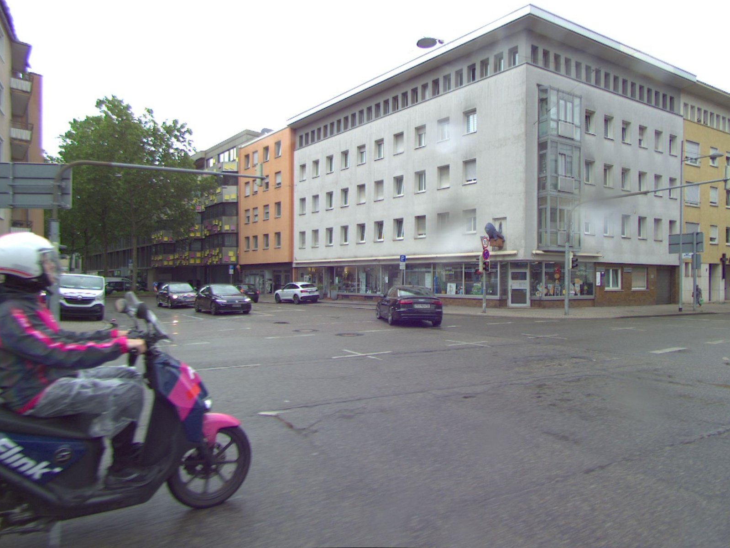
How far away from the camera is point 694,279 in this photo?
3105 centimetres

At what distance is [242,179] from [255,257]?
8.71m

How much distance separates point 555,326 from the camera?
13825mm

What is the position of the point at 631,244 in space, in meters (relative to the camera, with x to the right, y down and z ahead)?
(17.81, -1.91, 29.86)

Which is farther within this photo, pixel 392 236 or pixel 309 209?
pixel 309 209

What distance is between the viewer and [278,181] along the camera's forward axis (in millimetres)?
43135

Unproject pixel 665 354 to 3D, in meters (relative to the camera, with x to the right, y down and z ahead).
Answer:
(5.93, 1.53, 8.79)

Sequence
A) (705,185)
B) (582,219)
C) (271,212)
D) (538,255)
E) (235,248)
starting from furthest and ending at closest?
(235,248) → (271,212) → (705,185) → (582,219) → (538,255)

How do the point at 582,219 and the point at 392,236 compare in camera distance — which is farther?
the point at 392,236

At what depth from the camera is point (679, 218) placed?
3316 cm

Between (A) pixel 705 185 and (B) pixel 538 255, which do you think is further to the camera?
(A) pixel 705 185

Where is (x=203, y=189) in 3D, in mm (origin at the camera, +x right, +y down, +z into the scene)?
(-19397, -9676, 54103)

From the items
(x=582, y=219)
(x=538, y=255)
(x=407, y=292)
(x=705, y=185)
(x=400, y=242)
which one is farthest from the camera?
(x=705, y=185)

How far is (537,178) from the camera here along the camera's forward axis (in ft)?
83.8

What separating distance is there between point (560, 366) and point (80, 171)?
52.9 meters

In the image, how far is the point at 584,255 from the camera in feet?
90.0

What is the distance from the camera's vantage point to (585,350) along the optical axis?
940 centimetres

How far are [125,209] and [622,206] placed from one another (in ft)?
158

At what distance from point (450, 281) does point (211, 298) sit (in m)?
15.2

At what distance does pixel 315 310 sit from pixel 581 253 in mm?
17037

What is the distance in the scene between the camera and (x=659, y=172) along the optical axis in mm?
31568

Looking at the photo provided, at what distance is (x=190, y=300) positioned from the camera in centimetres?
2641

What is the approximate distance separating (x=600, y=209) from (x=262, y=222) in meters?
30.5
